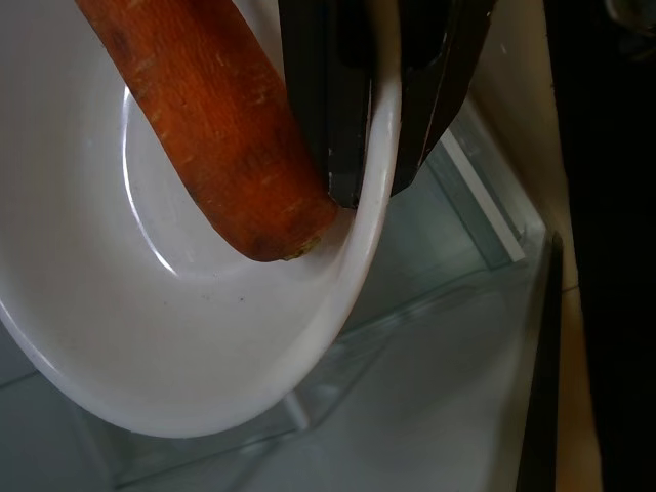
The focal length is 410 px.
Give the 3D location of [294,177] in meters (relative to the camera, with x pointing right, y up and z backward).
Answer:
(-0.007, 0.017, -0.089)

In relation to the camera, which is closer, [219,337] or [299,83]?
[299,83]

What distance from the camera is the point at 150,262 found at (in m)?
0.161

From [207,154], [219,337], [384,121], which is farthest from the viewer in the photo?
[219,337]

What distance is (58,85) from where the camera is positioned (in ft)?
0.490

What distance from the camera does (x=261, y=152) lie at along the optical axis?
0.289ft

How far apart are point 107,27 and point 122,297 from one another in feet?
0.306

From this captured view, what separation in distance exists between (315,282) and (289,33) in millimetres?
66

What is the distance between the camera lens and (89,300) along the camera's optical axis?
0.482ft

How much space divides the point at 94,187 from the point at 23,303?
5.2 cm

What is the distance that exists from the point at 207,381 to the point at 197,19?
0.314ft

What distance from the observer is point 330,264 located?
0.351 feet

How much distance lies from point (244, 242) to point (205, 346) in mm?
52

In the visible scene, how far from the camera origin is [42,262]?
145 mm

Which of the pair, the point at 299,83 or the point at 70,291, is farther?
the point at 70,291

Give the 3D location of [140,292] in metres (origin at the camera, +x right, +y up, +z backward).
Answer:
(-0.071, -0.014, -0.154)

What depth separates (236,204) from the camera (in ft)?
0.302

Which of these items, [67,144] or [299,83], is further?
[67,144]

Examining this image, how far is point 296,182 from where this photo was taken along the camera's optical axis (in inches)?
3.54

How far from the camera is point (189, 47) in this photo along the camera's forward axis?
0.088 meters

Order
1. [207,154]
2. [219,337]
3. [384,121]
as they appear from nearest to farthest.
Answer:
[384,121]
[207,154]
[219,337]

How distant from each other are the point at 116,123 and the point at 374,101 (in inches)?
5.49

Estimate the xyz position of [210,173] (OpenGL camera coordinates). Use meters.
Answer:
(-0.026, 0.018, -0.091)
